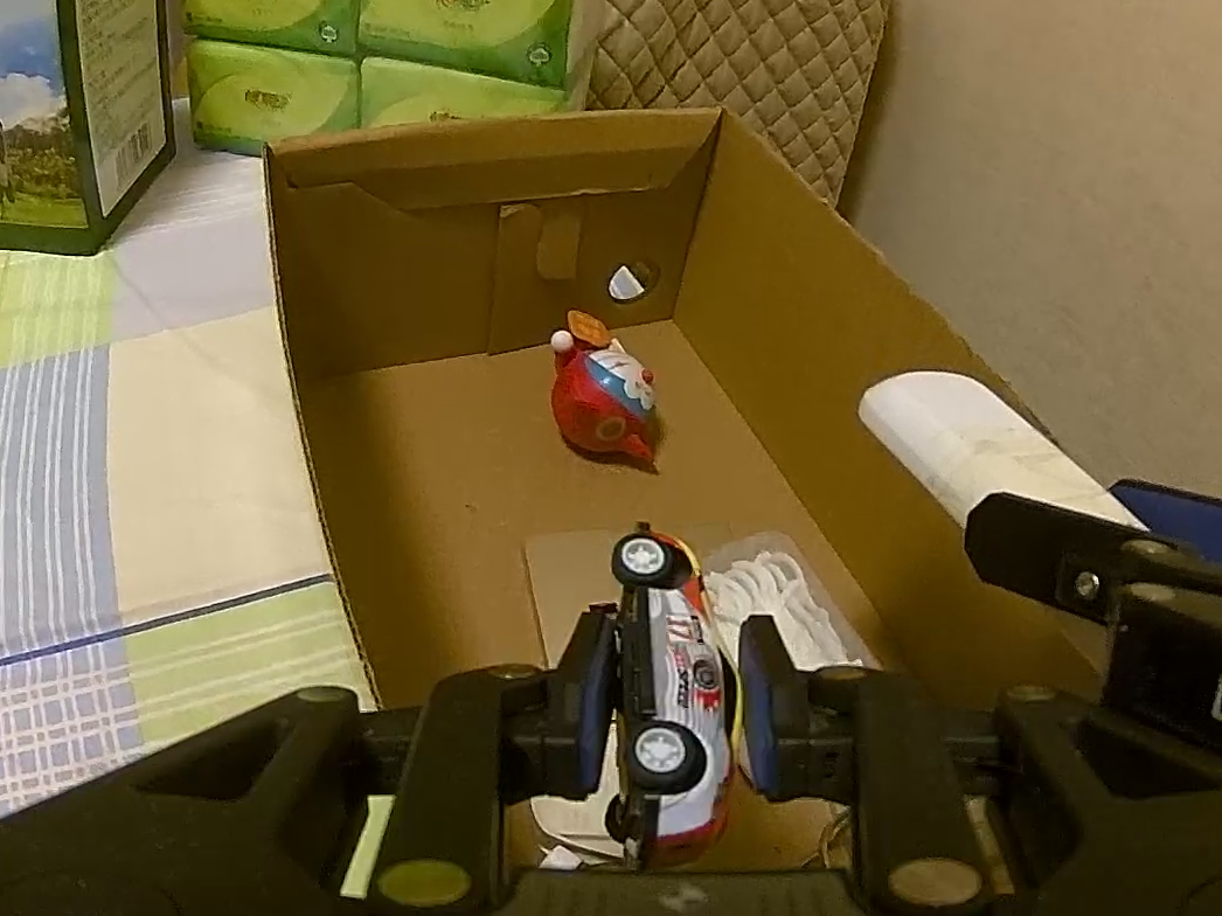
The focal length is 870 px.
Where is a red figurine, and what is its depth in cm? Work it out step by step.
Position in the image: (605, 409)
Opposite edges: (604, 460), (609, 336)
Span in pixels = √((609 - 604)² + (460 - 336)²) = 124 px
True span ≈ 5.4 cm
Distance = focal length · true span / span in pixels = 870 · 5.4 / 124 = 37.9 cm
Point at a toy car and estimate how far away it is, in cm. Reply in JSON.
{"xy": [669, 701], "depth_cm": 12.8}
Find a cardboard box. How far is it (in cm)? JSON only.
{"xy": [821, 290], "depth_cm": 35.4}
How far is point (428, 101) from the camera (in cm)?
48.0
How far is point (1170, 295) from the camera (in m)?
0.677
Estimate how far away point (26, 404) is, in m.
0.336
